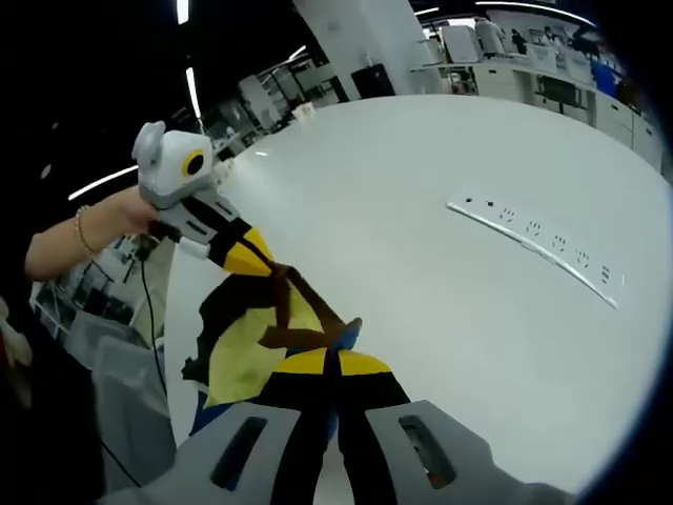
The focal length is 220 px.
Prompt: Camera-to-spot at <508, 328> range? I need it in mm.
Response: Around 150 millimetres.

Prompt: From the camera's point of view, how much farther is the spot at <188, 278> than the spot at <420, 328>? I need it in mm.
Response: Roughly 306 millimetres.

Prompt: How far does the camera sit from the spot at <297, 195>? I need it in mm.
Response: 500 millimetres, roughly.

